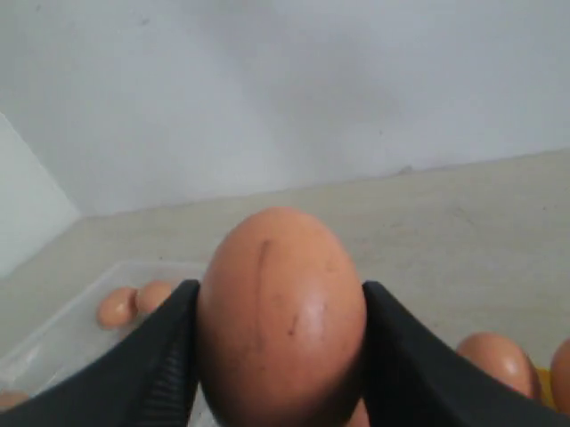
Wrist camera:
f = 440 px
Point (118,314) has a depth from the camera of 18.9in.
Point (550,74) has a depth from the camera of 17.8in.
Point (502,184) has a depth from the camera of 19.5in.
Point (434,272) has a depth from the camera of 16.4in.
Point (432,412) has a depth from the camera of 2.7in.
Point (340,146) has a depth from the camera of 23.0in.
